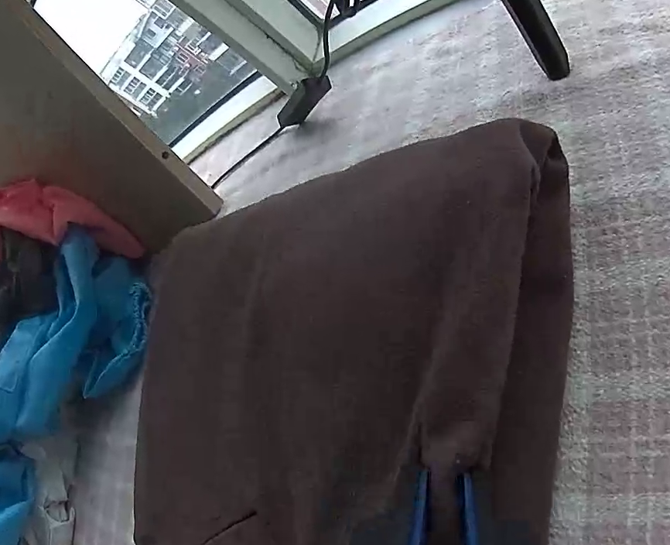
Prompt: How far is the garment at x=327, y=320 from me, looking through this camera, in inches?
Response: approximately 6.3 inches

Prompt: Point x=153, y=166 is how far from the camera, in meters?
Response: approximately 0.391 meters

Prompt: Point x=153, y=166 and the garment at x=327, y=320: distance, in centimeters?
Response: approximately 30.1 centimeters

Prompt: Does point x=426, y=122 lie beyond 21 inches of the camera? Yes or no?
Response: no

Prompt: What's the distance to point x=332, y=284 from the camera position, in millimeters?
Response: approximately 163 millimeters

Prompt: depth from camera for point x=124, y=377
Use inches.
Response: approximately 16.3 inches

